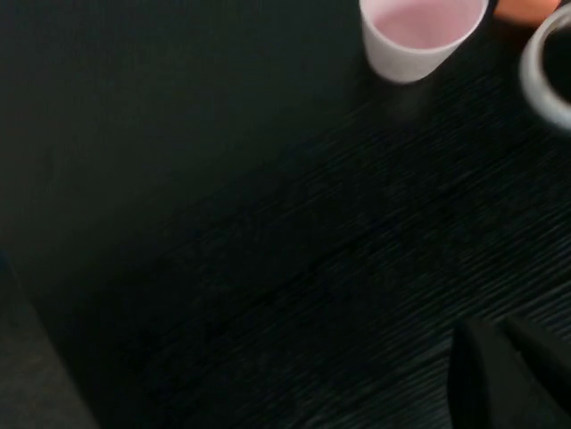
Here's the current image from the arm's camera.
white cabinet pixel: Not in frame.
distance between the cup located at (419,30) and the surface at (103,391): 0.357 m.
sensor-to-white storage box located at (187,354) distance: Not in the image.
